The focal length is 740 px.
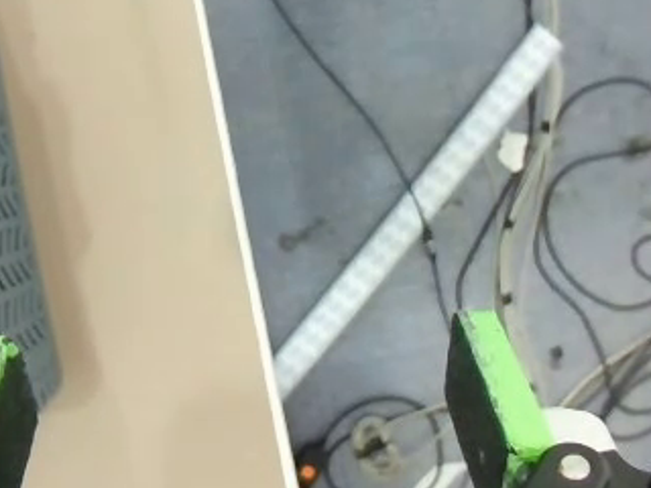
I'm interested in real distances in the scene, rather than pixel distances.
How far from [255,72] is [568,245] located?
0.64m

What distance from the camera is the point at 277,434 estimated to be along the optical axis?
1.338 ft

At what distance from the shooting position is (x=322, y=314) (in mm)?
1273

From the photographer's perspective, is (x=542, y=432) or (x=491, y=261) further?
(x=491, y=261)

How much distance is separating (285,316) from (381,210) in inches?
9.81

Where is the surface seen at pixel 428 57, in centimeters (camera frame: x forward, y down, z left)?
(125.5, -32.0, -18.2)

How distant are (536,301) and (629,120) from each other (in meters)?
0.38

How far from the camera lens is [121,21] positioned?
0.38 meters

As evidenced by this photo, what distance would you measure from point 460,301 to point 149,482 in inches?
38.21

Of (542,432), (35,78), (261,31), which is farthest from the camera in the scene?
(261,31)

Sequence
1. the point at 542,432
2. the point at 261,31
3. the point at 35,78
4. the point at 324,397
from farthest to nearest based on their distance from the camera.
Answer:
the point at 324,397
the point at 261,31
the point at 35,78
the point at 542,432

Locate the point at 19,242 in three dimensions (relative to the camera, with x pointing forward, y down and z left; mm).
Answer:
(370, 1, 161)

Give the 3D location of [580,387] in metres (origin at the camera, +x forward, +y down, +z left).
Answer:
(1.334, 0.274, -0.483)

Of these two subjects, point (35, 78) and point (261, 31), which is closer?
point (35, 78)

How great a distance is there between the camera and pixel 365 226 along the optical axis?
1285mm

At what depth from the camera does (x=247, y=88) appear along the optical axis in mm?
1252

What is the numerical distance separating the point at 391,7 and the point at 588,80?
0.39 meters

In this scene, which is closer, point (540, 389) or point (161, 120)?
point (161, 120)

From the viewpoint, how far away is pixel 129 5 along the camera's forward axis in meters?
0.38

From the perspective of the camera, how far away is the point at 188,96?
385 millimetres

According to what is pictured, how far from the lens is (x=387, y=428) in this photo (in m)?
1.35

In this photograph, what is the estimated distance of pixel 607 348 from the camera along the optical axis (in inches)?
52.20

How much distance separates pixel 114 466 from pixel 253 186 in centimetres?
89.6
